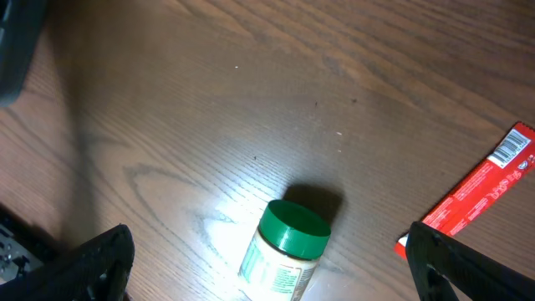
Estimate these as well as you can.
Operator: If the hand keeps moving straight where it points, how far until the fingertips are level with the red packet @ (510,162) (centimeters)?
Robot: 13.4 cm.
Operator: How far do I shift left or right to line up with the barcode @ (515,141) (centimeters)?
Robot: Right: 21.3 cm.
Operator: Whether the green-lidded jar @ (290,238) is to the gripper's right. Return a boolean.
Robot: True
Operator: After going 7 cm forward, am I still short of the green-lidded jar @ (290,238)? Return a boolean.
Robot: True
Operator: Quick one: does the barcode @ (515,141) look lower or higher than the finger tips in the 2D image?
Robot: Higher.
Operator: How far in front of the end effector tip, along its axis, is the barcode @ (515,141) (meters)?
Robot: 0.142 m.
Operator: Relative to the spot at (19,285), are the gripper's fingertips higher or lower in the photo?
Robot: Higher.
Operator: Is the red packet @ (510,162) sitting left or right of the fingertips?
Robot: Right.
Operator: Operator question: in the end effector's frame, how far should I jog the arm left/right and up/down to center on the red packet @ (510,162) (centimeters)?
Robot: Right: 20.9 cm, down: 3.5 cm.
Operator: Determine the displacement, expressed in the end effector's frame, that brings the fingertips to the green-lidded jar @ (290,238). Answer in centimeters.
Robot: Right: 2.1 cm, down: 9.4 cm, forward: 10.7 cm.
